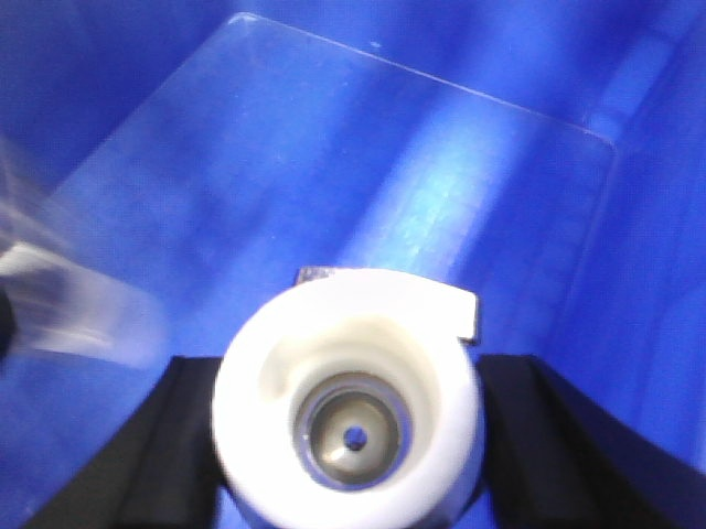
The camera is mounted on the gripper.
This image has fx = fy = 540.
Of the pair the valve at 353,365 and the crate at 463,165, the one farther out is the crate.
The spot at 339,180 lies at roughly 36.1 centimeters from the camera.
The range from the camera to the spot at 179,172 is 35.8 centimeters.
The spot at 348,190 has a depth from the camera of 35.6 centimeters.
The range from the camera to the spot at 245,496 is 8.4 centimeters.
The range from the camera to the spot at 81,214 is 33.3 centimeters.
Seen from the camera, the spot at 683,57 lies at a depth of 31.6 centimeters.
The distance between the lens and the spot at 609,198 is 34.9 centimeters.
